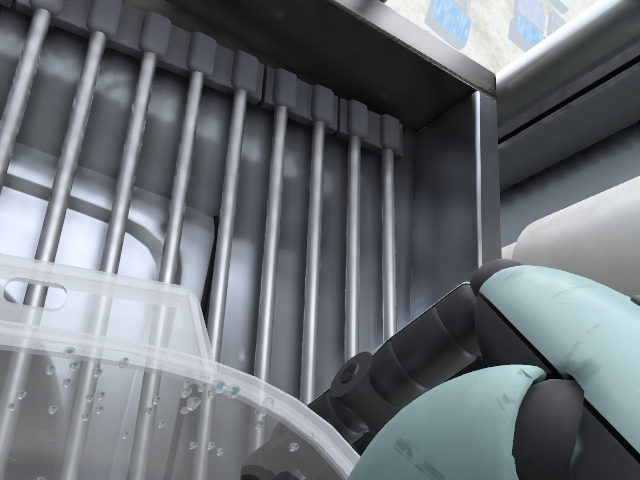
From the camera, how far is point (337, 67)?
12.41 inches

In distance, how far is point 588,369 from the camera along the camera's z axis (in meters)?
0.074

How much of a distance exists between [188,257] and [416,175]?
151mm

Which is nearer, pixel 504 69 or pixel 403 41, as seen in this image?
pixel 403 41

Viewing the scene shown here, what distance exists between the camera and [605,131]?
21.60 inches

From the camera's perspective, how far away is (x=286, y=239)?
279mm

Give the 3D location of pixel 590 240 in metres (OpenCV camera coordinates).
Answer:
(0.146, 0.000, 0.319)

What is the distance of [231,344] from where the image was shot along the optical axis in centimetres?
24.6

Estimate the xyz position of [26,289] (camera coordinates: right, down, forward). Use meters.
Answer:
(-0.101, 0.017, 0.204)

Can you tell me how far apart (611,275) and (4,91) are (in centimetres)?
29.1

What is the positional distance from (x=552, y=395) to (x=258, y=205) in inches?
8.41

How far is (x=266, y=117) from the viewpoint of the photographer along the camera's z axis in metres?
0.297

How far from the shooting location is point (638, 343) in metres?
0.073

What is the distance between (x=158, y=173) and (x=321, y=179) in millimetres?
78

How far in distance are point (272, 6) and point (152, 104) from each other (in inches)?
2.97

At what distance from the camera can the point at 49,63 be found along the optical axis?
244 millimetres

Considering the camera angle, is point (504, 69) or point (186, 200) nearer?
point (186, 200)

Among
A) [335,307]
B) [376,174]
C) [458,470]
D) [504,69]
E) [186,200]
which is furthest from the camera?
[504,69]

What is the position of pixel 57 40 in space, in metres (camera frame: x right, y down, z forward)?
(-0.110, -0.084, 0.249)

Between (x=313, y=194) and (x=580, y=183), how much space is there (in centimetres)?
37.9

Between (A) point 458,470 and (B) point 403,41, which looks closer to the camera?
(A) point 458,470

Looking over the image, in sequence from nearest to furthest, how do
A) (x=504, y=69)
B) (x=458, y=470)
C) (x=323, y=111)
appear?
(x=458, y=470) < (x=323, y=111) < (x=504, y=69)

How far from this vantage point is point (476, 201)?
288mm
